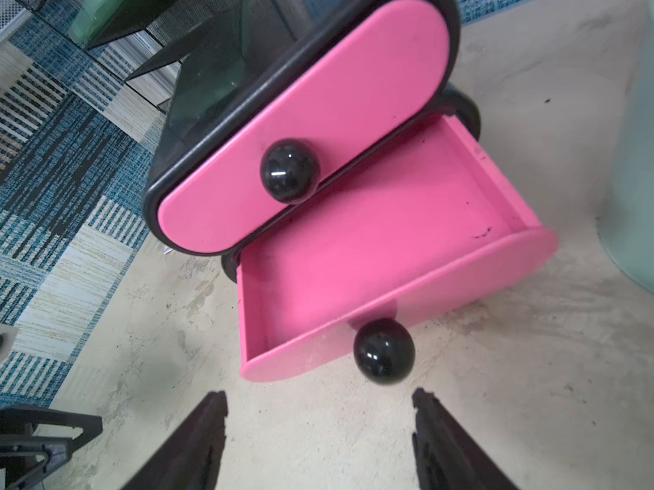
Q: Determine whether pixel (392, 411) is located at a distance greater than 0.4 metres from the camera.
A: No
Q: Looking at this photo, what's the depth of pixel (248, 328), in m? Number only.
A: 0.188
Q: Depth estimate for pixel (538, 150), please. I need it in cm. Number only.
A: 24.5
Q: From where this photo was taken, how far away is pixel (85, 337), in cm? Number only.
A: 62.0
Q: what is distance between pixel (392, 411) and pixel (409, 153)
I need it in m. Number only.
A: 0.177
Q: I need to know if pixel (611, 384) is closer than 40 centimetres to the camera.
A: Yes
